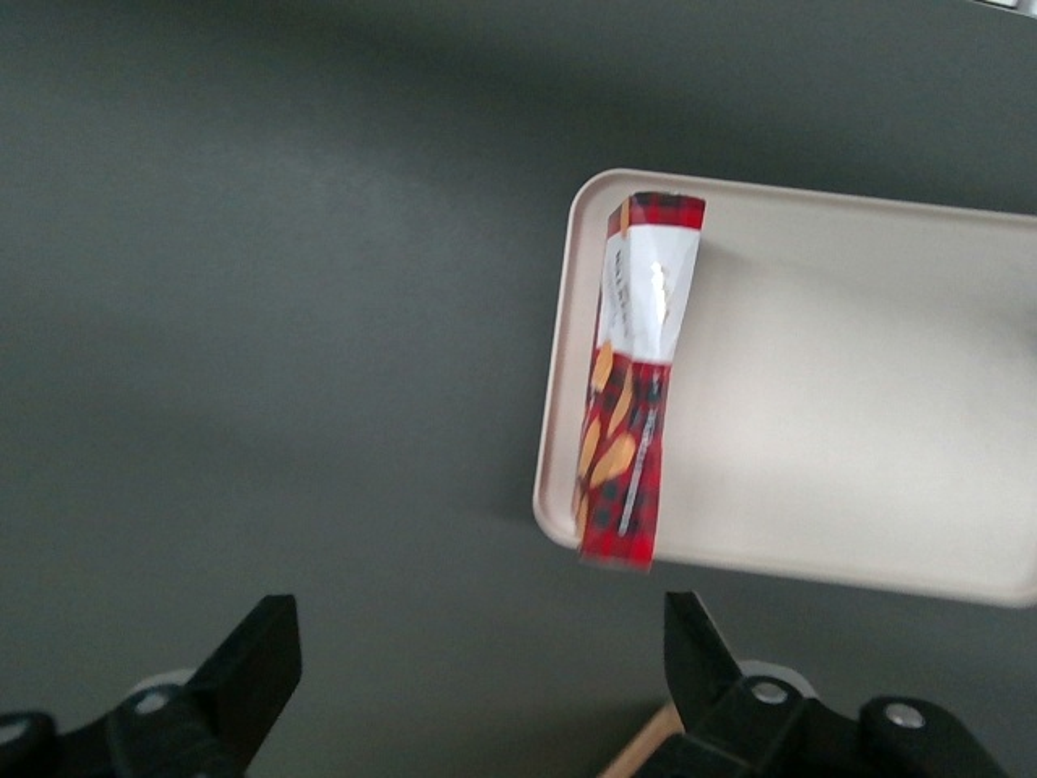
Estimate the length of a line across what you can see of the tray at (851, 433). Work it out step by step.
Real size: about 27.2 cm
Opposite edges: (782, 574), (826, 194)
Size in the image = sqrt((826 - 782)^2 + (574 - 194)^2) = 383 px
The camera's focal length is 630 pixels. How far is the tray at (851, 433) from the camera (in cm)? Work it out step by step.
Distance from the camera = focal length * real size / size in the image = 630 * 27.2 / 383 = 44.7 cm
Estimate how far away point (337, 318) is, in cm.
46.1
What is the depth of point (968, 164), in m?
0.420
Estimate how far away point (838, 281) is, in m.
0.433
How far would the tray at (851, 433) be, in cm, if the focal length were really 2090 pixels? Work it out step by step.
Distance from the camera = focal length * real size / size in the image = 2090 * 27.2 / 383 = 148.4 cm
